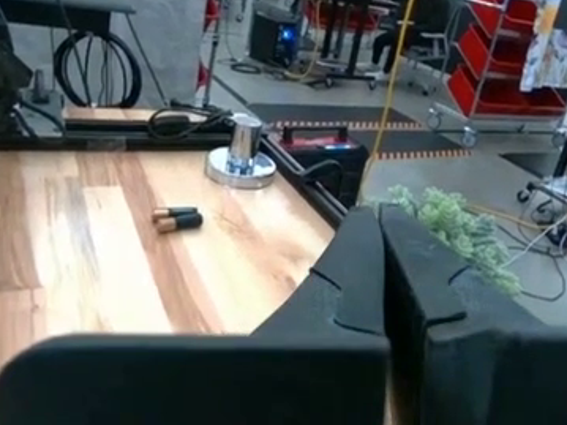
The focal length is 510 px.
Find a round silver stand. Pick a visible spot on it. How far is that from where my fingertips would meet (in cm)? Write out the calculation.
Where the fingertips would meet: at (367, 230), depth ≈ 10.9 cm
Round silver stand: at (237, 166), depth ≈ 70.0 cm
Ahead = object depth - fingertip depth = 70.0 - 10.9 = 59.1 cm
Right of the fingertips ≈ -12.0 cm
Down from the fingertips ≈ 1.4 cm
Total distance = √(ahead² + right² + down²) = √(59.1² + (-12.0)² + 1.4²) = 60.3 cm
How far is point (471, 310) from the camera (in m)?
0.06
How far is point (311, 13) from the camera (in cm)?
526.7
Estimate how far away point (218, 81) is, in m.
4.24
